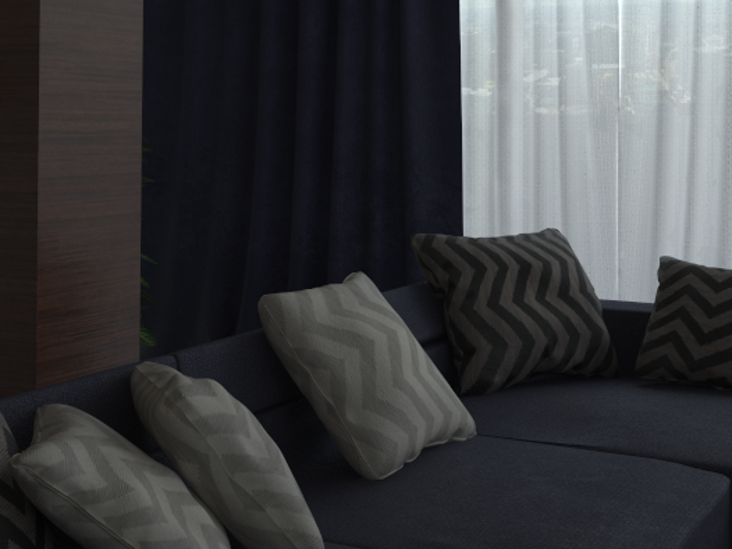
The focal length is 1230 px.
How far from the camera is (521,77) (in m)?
4.57

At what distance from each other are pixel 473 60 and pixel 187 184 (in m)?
1.37

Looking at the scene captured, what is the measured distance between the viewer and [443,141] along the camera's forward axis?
4.67 m

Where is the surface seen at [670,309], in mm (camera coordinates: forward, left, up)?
(3613, -886, -99)

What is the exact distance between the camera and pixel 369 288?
3023 millimetres

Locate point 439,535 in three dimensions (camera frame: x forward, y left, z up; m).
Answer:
(2.38, -0.14, -0.48)

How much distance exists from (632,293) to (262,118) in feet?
5.34

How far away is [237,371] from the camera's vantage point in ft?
8.81

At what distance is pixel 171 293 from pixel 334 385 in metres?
2.74

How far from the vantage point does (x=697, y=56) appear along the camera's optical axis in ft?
13.8

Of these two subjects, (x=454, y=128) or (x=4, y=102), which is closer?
(x=4, y=102)

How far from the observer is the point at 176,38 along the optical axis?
5219 mm

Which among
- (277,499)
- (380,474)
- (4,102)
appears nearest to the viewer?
(277,499)

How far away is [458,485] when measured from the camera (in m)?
2.63

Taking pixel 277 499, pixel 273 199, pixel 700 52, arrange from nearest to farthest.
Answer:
pixel 277 499, pixel 700 52, pixel 273 199

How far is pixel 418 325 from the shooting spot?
3.47 m

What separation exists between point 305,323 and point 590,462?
72 cm

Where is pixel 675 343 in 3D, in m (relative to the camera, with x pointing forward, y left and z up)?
(3.54, -0.88, -0.19)

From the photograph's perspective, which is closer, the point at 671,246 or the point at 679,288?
the point at 679,288

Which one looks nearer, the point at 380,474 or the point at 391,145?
the point at 380,474

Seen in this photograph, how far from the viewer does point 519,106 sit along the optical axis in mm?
4581

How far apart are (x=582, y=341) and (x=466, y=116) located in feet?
4.32

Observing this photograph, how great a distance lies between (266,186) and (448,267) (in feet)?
5.24
